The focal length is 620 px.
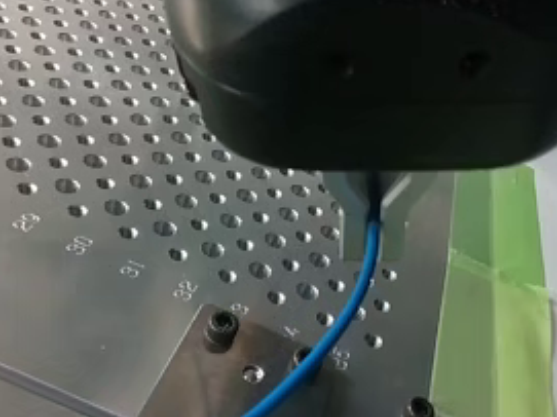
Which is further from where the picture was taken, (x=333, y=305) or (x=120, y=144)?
(x=120, y=144)

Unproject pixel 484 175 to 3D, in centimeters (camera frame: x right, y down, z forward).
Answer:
(11.9, -1.9, 35.6)

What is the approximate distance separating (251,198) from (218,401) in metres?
0.109

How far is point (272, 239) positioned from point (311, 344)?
0.055 meters

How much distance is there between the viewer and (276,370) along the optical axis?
0.201 metres

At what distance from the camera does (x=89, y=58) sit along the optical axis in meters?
0.318

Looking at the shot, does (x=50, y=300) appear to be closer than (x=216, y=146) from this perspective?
Yes

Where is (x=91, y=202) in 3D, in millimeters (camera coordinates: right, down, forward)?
(-70, -2, 241)

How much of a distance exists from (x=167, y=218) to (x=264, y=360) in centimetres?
7.4

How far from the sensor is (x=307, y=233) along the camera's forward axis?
10.46 inches

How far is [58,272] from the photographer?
8.32 inches

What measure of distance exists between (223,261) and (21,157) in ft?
0.287

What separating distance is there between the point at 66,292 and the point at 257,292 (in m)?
0.065

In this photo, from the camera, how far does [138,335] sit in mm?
201

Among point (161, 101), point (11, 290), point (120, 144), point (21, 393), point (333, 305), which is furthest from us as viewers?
point (161, 101)

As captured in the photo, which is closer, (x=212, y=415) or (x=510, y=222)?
(x=212, y=415)

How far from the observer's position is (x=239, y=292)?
0.746ft

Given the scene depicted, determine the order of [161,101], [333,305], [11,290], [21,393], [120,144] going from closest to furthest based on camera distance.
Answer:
[21,393], [11,290], [333,305], [120,144], [161,101]

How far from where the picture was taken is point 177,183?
26.9 centimetres

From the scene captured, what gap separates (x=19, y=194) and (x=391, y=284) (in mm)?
147

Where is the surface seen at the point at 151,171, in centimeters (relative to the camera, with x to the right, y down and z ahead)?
(-5.3, -1.5, 26.5)

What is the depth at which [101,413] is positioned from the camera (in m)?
0.178

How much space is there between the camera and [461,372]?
23.1cm
